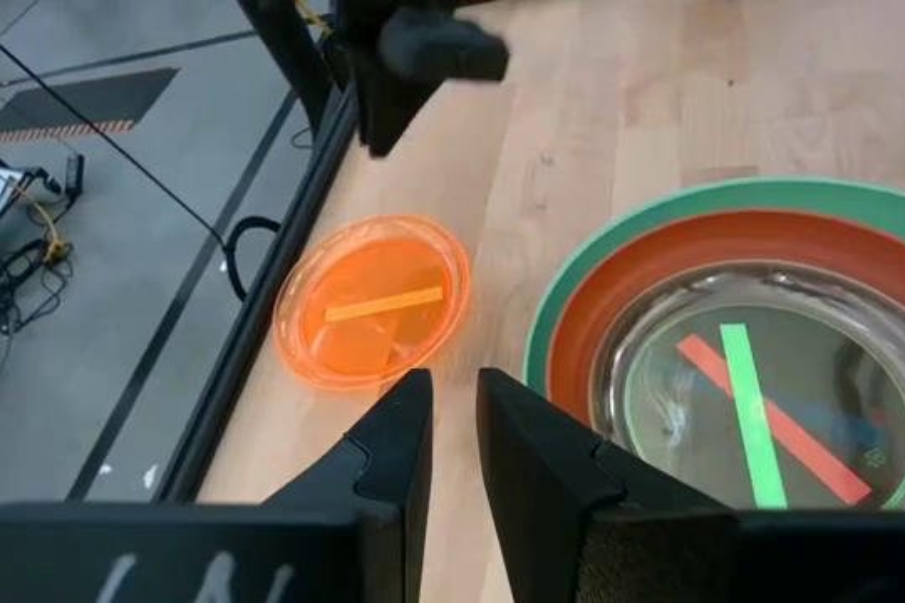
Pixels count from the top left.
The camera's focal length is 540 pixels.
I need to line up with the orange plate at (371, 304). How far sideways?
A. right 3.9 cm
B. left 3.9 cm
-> B.
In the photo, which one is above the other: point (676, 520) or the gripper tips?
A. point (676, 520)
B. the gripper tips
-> B.
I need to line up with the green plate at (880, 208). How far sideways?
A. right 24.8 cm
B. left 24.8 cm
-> A.
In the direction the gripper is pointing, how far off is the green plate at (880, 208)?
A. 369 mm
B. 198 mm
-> B.
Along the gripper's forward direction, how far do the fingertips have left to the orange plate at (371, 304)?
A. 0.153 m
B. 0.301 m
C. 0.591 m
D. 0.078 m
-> B.
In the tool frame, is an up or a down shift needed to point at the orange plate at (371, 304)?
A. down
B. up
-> A.
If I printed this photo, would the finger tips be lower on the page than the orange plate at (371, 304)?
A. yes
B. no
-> A.
